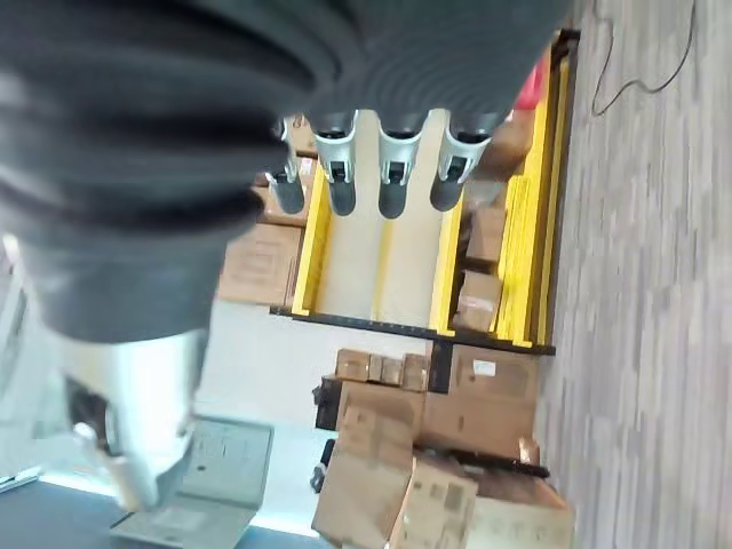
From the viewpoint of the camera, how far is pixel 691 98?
1.054m

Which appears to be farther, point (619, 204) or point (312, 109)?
point (619, 204)

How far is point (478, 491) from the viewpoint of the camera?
4.822 ft

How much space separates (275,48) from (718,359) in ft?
4.036

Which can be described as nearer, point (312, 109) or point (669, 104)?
point (312, 109)

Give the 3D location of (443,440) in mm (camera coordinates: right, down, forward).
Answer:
(450, 698, 1686)

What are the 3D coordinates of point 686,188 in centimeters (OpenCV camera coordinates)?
(98.7, -30.1, 103.5)

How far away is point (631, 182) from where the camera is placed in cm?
129.4

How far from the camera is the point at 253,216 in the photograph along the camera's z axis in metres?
0.073

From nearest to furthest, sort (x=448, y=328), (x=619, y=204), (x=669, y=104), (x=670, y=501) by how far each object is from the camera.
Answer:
(x=670, y=501) → (x=669, y=104) → (x=619, y=204) → (x=448, y=328)

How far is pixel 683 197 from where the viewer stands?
41.11 inches

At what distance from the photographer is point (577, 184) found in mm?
1700

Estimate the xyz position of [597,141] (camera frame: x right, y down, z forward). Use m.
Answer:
(1.091, -0.656, 1.564)

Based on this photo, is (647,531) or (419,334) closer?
(647,531)

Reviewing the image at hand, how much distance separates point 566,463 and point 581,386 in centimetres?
32.0

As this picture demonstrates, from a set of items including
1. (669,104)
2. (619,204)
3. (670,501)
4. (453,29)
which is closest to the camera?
(453,29)

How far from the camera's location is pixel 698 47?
1.045m

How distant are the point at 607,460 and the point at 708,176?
0.916 m

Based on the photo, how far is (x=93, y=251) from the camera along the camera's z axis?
5.9cm

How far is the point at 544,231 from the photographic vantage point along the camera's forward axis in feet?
5.606

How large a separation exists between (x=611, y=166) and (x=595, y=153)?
0.173m

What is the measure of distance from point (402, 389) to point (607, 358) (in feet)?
2.728

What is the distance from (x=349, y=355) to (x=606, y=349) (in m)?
1.082
